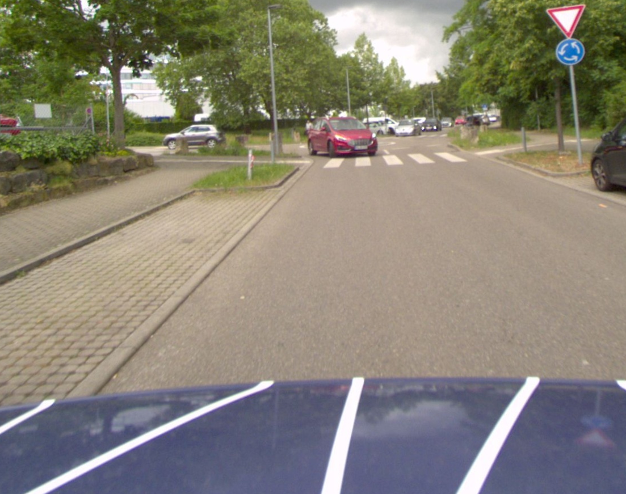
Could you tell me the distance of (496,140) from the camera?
2009cm

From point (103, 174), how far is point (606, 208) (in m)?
11.4

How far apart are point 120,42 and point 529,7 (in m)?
11.7

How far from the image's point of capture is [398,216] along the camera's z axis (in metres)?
8.51

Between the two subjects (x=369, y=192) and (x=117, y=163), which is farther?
(x=117, y=163)

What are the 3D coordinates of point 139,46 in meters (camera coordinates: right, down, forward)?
(-5.25, -6.00, 15.17)

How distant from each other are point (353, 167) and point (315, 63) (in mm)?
30537

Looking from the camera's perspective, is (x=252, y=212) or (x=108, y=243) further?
(x=252, y=212)

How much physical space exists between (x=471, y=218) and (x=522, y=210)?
1066 mm

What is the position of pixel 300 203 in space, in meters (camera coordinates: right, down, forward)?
(-0.22, -0.85, 10.28)

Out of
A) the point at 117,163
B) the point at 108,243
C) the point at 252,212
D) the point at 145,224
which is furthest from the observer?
the point at 117,163

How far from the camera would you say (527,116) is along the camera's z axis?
29951 mm

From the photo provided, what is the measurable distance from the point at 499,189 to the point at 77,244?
7.96 metres

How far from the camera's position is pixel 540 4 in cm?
1188

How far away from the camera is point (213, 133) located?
3425 cm

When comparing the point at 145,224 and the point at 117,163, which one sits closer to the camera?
the point at 145,224

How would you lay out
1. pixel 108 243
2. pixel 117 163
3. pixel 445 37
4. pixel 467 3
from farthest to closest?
pixel 445 37 > pixel 467 3 > pixel 117 163 > pixel 108 243

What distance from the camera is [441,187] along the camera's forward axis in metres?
11.4

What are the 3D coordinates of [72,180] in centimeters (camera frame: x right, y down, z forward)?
(-528, -153, 1197)

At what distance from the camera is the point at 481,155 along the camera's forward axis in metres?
17.4

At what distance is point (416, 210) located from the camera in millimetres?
9054

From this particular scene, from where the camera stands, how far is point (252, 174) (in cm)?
1247

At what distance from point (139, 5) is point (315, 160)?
8915 millimetres
